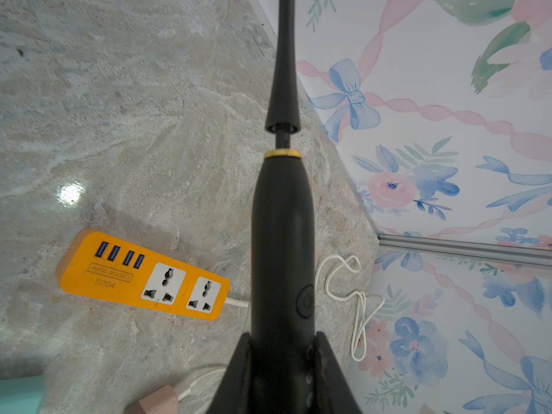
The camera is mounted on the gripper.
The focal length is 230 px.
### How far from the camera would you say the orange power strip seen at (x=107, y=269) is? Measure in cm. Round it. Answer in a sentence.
The z-distance from the camera to the orange power strip seen at (x=107, y=269) is 20 cm.

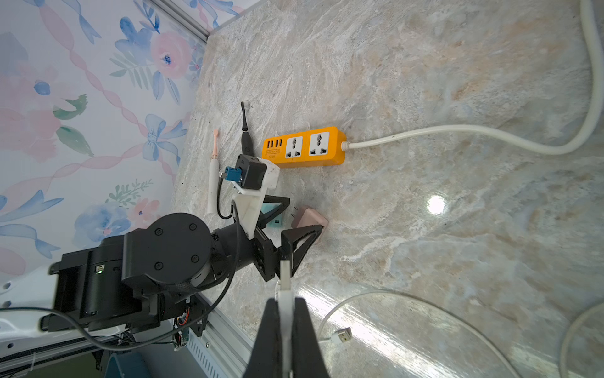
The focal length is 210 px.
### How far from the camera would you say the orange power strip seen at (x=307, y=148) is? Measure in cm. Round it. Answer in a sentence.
The z-distance from the camera to the orange power strip seen at (x=307, y=148) is 35 cm.

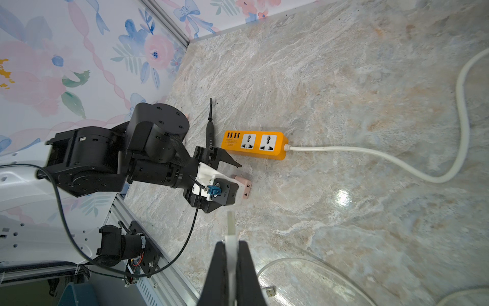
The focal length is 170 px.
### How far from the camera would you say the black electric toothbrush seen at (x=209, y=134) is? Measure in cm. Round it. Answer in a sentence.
The z-distance from the camera to the black electric toothbrush seen at (x=209, y=134) is 49 cm.

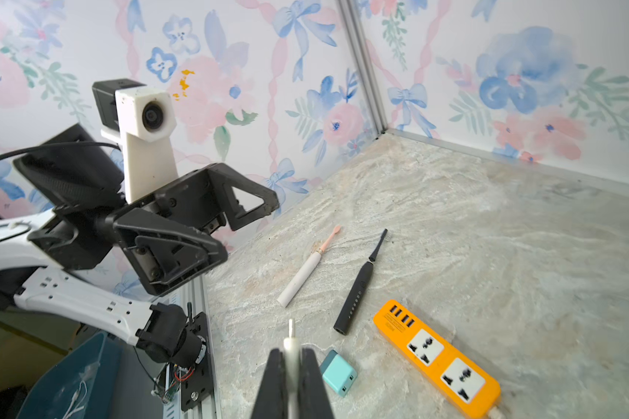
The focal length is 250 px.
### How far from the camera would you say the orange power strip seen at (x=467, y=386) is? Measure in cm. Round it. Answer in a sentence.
The z-distance from the camera to the orange power strip seen at (x=467, y=386) is 29 cm.

